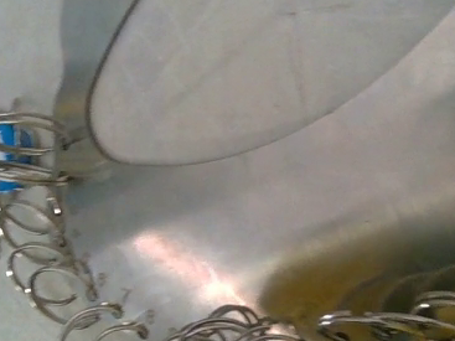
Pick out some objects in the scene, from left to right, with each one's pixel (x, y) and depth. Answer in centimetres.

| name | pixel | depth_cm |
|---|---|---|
| metal key ring | [58, 256] | 14.6 |
| metal key ring | [75, 270] | 14.4 |

